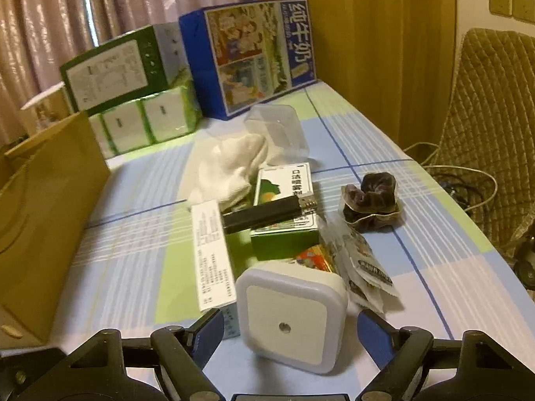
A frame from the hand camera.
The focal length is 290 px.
If an outpainting tool extended the scene outward past the dark scrunchie, away from the black lighter, which border would grow, left or right?
1. right
2. left
1. right
If you removed whichever of the white square night light or the dark scrunchie is further right in the image, which would remain?
1. the dark scrunchie
2. the white square night light
2. the white square night light
Moving straight at a fixed speed, which of the white square night light or the black lighter would take the camera more seconds to touch?
1. the black lighter
2. the white square night light
1. the black lighter
